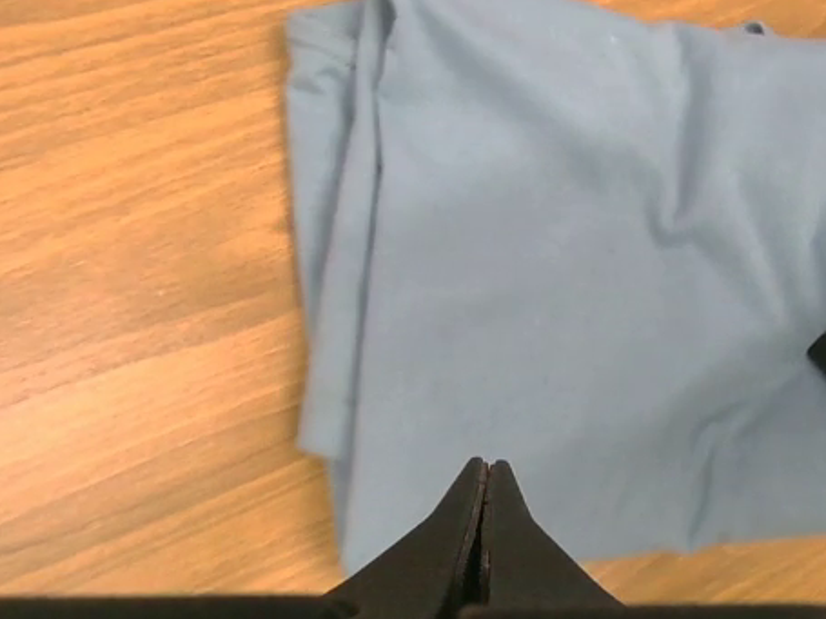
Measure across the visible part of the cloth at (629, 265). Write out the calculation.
Physical size ≈ 22.1 cm
Edge pixels: (629, 19), (629, 550)
Size in the image = 550 - 19 = 531 px
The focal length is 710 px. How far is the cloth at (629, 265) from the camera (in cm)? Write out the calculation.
Depth = focal length * physical size / size in the image = 710 * 22.1 / 531 = 29.5 cm
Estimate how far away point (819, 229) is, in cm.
31.7
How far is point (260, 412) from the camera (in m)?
0.270
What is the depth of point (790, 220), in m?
0.312
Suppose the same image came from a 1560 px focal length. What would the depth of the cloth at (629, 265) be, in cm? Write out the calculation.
Depth = focal length * physical size / size in the image = 1560 * 22.1 / 531 = 64.9 cm
